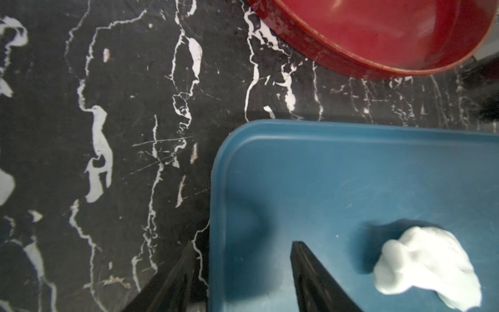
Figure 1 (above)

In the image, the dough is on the right.
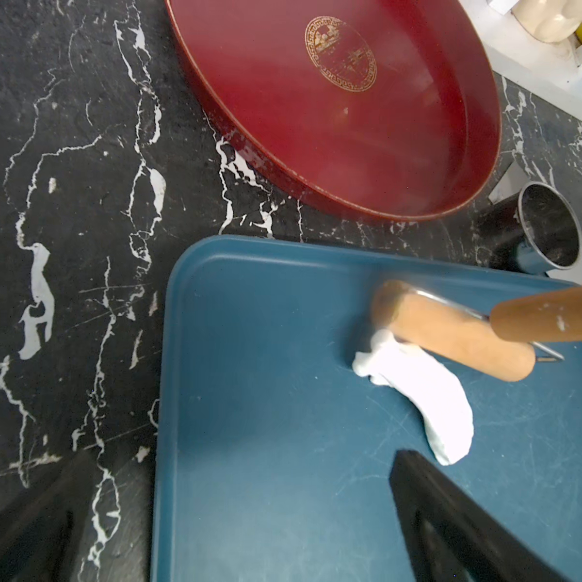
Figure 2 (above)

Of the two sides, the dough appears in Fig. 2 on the right.
